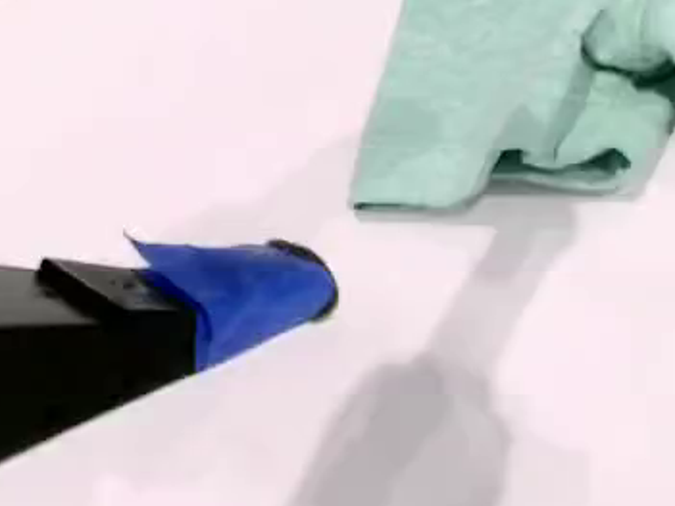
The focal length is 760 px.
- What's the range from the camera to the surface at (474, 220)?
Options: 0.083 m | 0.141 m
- 0.141 m
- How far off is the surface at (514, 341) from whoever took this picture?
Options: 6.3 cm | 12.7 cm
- 12.7 cm
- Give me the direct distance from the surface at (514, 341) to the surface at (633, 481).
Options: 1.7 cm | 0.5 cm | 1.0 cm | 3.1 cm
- 3.1 cm
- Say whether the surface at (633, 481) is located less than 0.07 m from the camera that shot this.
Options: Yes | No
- No
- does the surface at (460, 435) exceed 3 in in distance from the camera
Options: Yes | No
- Yes
